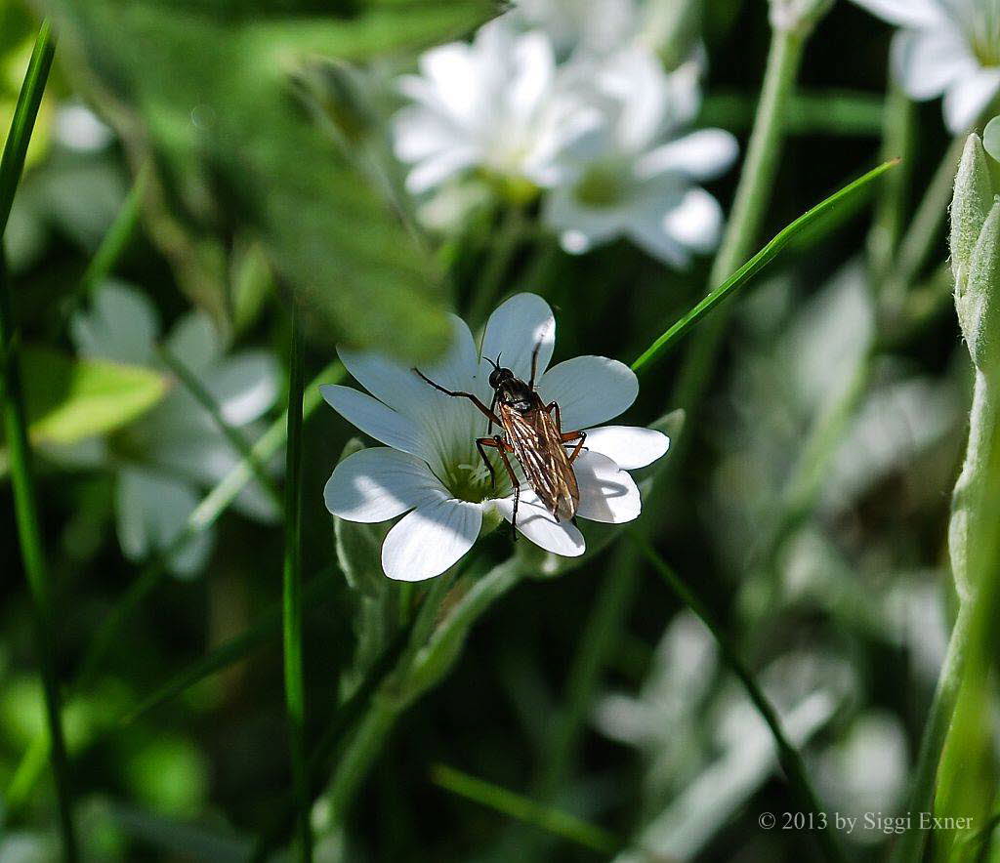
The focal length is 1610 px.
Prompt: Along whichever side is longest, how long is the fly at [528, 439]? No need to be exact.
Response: 1 cm.

